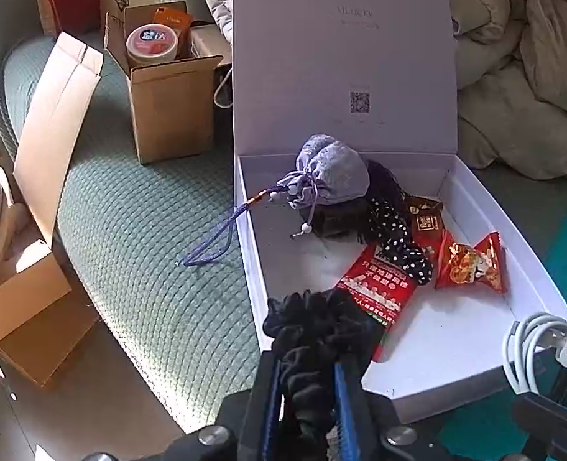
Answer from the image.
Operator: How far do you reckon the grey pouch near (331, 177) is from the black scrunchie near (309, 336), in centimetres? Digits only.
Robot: 19.4
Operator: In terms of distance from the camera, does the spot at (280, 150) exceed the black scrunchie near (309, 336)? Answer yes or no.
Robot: yes
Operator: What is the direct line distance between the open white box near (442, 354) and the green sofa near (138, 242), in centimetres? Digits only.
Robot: 27.8
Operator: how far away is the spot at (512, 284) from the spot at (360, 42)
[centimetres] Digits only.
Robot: 26.2
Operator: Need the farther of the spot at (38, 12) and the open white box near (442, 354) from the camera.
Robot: spot at (38, 12)
